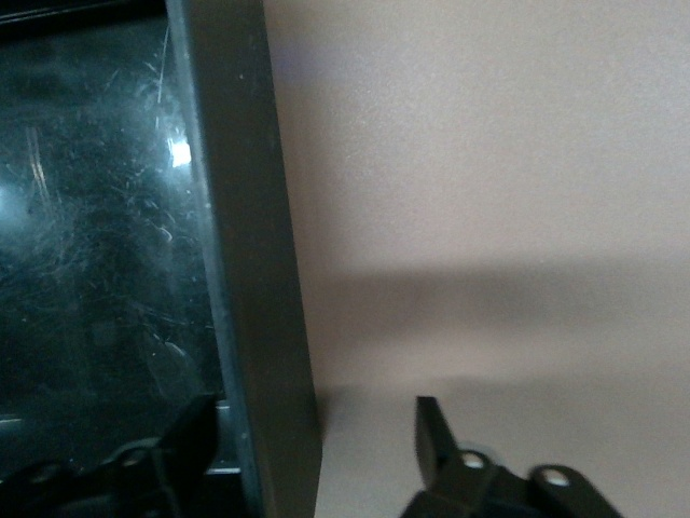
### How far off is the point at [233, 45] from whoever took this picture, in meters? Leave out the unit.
0.13

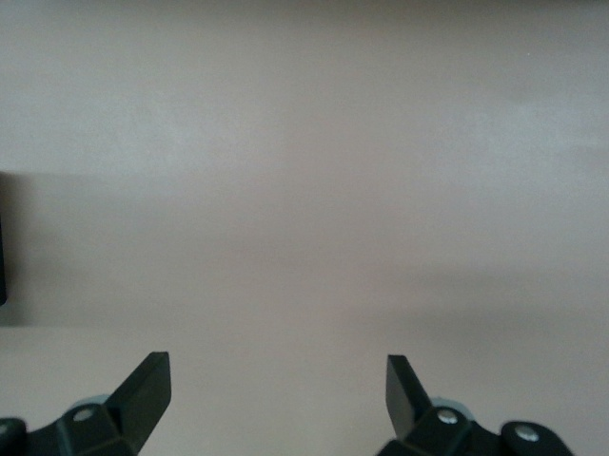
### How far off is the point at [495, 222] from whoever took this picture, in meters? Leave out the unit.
0.59

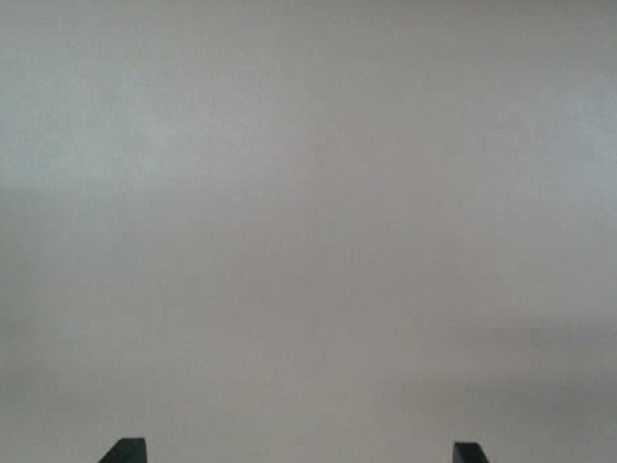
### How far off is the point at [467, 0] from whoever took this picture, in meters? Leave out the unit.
0.56

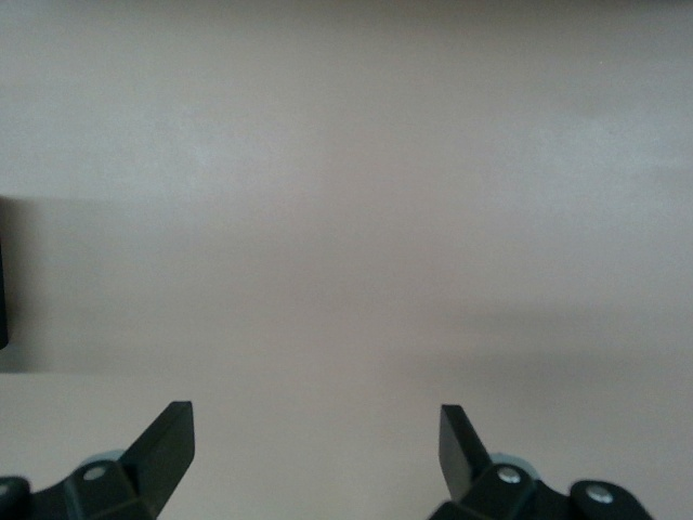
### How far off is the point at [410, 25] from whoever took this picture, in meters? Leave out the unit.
0.56

